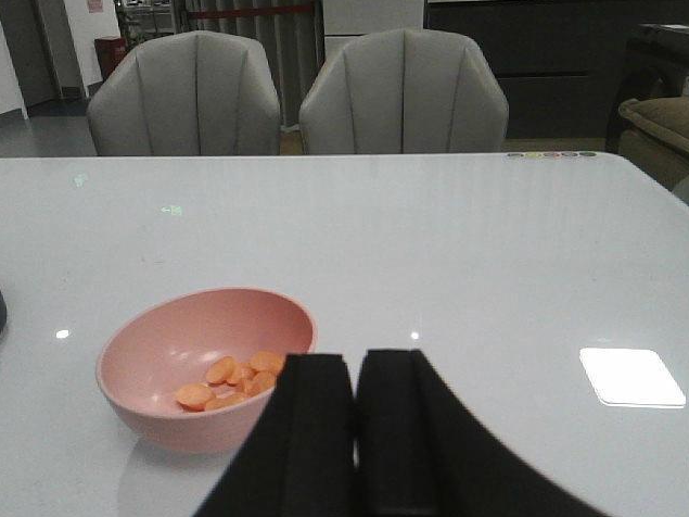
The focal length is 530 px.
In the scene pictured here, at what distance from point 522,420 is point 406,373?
0.904ft

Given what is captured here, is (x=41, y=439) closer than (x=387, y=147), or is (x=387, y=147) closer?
(x=41, y=439)

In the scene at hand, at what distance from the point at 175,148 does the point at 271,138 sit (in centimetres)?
29.3

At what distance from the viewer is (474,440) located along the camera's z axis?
8.4 cm

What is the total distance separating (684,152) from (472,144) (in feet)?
1.680

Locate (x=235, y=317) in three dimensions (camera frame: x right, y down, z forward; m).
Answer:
(-0.081, 0.044, 0.401)

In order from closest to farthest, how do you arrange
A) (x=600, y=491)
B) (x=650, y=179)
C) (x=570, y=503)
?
1. (x=570, y=503)
2. (x=600, y=491)
3. (x=650, y=179)

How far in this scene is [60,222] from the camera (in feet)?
2.222

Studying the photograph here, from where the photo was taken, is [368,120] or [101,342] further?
[368,120]

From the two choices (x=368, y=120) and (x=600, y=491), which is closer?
(x=600, y=491)

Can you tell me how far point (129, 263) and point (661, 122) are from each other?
134.7 cm

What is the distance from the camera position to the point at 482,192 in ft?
2.356

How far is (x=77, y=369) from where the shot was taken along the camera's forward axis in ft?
1.349

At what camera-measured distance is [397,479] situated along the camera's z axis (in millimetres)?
83

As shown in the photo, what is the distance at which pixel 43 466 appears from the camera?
1.075 ft

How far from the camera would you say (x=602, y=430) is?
1.117ft

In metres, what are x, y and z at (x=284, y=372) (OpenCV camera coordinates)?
(-0.012, 0.023, 0.109)

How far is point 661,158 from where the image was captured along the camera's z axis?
4.410 feet

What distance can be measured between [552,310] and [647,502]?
191 millimetres

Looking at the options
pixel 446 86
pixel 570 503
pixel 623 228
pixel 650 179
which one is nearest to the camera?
pixel 570 503

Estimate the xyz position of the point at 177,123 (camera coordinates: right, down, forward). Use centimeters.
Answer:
(-42.7, -34.5, 136.1)

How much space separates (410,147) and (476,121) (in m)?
0.174

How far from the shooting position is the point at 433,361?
406 millimetres
